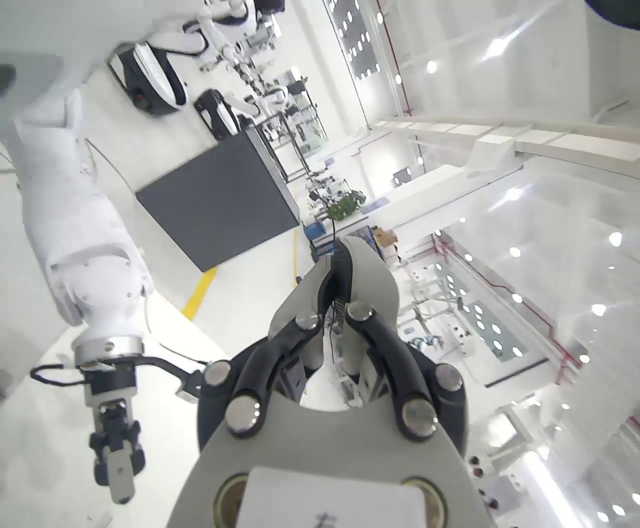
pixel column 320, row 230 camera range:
19.9 ft
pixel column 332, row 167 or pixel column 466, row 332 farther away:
pixel column 332, row 167
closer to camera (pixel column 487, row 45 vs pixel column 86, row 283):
pixel column 86, row 283
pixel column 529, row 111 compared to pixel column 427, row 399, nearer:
pixel column 427, row 399
